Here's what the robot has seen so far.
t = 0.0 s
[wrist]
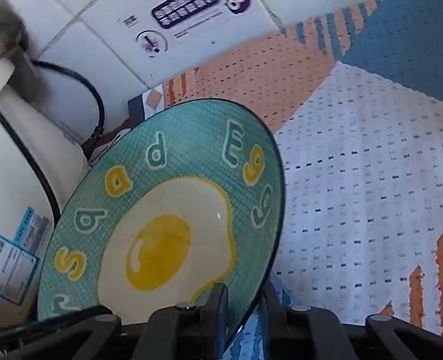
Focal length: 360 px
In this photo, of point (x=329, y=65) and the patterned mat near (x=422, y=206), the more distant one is point (x=329, y=65).
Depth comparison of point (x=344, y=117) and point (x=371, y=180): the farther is point (x=344, y=117).
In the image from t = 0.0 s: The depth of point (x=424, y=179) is fifteen centimetres.
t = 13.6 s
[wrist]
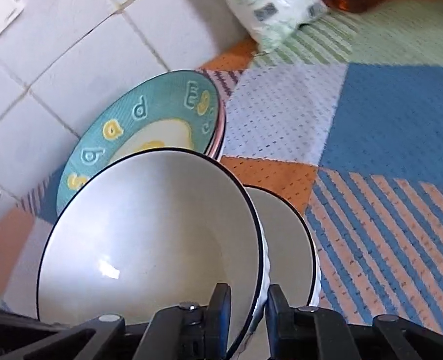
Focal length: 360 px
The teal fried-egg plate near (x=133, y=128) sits thirty-nine centimetres from the camera.
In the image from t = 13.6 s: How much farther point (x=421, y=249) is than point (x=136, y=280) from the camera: three centimetres.
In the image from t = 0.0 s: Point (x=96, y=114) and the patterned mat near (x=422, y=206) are thirty-five centimetres apart.
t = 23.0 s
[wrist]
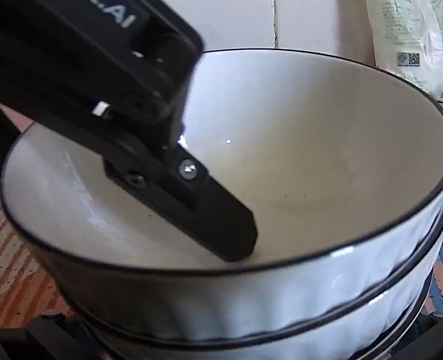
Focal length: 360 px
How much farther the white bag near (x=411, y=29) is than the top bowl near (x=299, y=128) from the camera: sixteen centimetres.
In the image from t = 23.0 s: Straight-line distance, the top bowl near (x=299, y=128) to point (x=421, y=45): twenty-five centimetres.
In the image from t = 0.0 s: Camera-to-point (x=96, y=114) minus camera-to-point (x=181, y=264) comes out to nineteen centimetres.
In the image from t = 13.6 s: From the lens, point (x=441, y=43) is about twenty-eight centimetres away.
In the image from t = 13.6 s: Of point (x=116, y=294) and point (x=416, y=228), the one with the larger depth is point (x=416, y=228).
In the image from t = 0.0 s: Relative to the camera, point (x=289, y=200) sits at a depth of nineteen centimetres.
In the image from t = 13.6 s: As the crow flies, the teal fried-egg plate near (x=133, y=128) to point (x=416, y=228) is thirty centimetres.
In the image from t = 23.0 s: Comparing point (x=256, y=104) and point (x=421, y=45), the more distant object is point (x=421, y=45).
